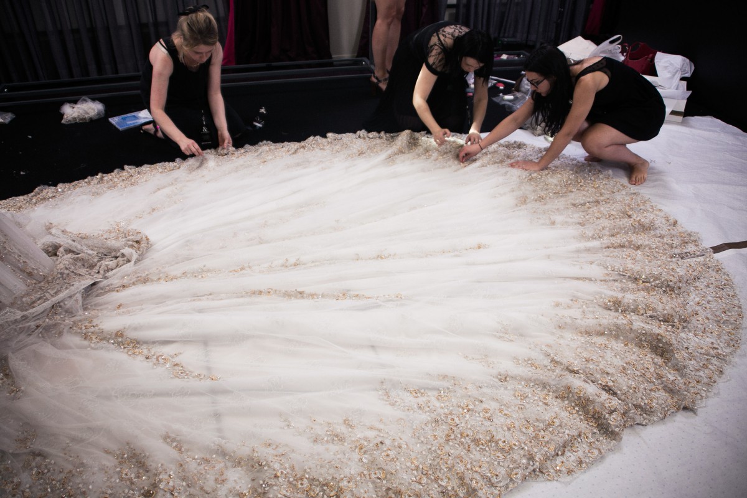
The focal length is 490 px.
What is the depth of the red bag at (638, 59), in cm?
350.1
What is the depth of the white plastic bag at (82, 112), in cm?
338.5
